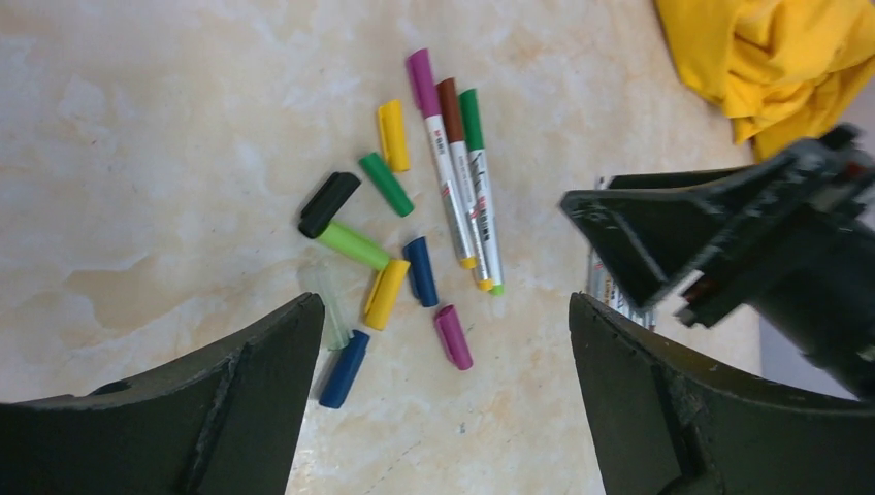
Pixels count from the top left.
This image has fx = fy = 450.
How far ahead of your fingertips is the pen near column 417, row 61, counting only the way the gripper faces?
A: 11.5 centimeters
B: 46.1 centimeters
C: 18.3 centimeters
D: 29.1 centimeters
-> C
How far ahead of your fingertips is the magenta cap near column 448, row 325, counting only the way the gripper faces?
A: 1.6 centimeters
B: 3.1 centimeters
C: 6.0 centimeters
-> C
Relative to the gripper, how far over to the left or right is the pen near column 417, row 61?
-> Left 1.7 centimeters
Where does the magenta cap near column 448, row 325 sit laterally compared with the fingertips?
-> Right 0.2 centimeters
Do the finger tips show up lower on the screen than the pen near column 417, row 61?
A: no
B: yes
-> B
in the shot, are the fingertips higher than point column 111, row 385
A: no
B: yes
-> B
